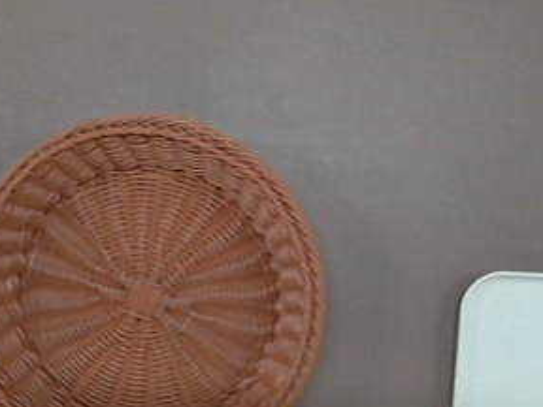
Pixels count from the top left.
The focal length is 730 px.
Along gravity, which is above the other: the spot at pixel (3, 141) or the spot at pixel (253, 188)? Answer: The spot at pixel (253, 188).
